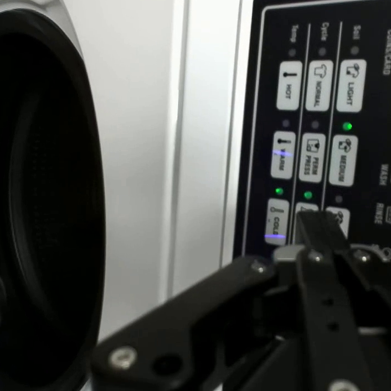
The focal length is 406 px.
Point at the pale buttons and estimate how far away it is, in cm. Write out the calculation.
Pixel: (312, 158)
Edge pixels: (309, 182), (314, 133)
Size in pixels = √((314 - 309)² + (182 - 133)²) = 49 px
Actual size ≈ 2.5 cm
Distance = focal length × actual size / size in pixels = 406 × 2.5 / 49 = 20.7 cm
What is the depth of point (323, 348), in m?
0.079
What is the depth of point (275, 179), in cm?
22.3
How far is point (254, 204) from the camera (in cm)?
23.0
